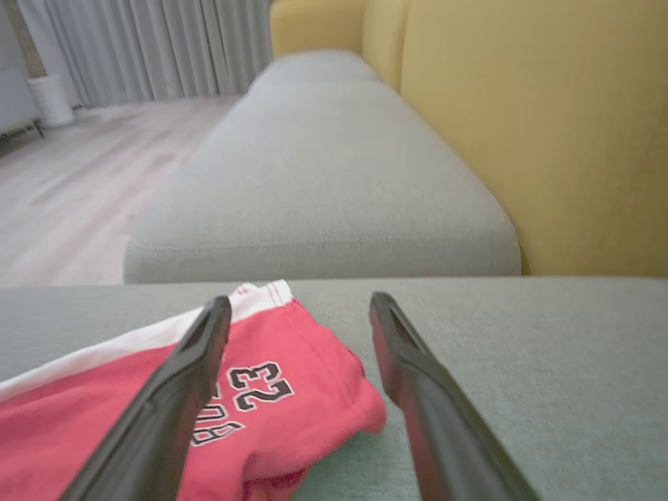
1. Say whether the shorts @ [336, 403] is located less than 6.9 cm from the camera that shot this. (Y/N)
N
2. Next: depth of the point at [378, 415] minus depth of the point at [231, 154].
-46.7 cm
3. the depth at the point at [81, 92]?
312.7 cm
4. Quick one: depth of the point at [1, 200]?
144.8 cm
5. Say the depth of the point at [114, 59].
303.1 cm
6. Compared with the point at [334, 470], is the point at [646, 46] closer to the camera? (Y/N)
N
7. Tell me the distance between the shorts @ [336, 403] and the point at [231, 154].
56.3 cm
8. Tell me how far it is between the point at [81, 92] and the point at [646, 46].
411.7 cm
